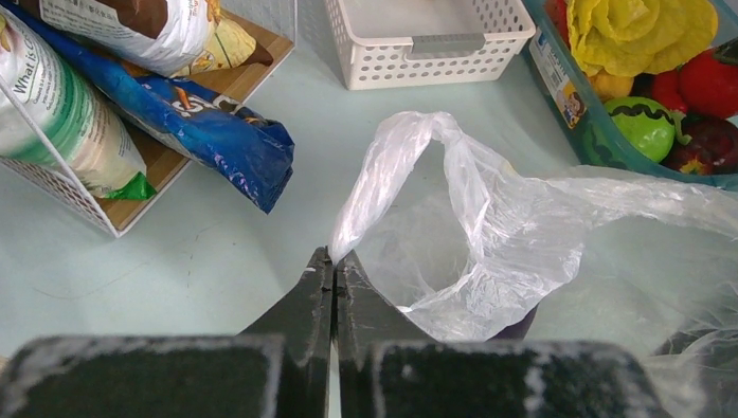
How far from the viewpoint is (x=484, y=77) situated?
1.818 ft

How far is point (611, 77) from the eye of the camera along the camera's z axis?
0.517 meters

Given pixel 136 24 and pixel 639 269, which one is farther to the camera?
pixel 639 269

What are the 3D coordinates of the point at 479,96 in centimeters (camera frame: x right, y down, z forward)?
(13.0, -13.4, 55.0)

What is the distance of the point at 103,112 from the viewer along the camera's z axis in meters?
0.354

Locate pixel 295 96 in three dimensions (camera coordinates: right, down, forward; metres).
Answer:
(-0.083, -0.127, 0.508)

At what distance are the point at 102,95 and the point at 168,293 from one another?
0.176 metres

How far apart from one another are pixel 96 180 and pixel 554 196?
1.141ft

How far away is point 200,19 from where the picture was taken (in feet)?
1.281

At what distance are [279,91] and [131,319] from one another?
11.05 inches

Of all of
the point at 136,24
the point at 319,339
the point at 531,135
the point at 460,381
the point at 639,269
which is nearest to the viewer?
the point at 460,381

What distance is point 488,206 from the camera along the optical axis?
218 mm

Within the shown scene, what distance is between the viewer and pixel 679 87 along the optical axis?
1.640ft

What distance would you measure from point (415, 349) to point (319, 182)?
1.416 ft

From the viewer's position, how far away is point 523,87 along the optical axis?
568mm

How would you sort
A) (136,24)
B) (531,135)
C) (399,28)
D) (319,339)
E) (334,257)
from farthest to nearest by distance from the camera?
(399,28) > (531,135) > (136,24) > (334,257) > (319,339)

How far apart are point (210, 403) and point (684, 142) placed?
561mm

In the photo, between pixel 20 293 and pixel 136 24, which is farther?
pixel 20 293

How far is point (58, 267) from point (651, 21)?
2.031 feet

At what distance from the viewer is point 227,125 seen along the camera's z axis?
369mm

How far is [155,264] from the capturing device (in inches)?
15.60

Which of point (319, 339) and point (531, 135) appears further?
point (531, 135)

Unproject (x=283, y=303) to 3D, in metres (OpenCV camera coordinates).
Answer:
(-0.019, 0.020, 0.097)
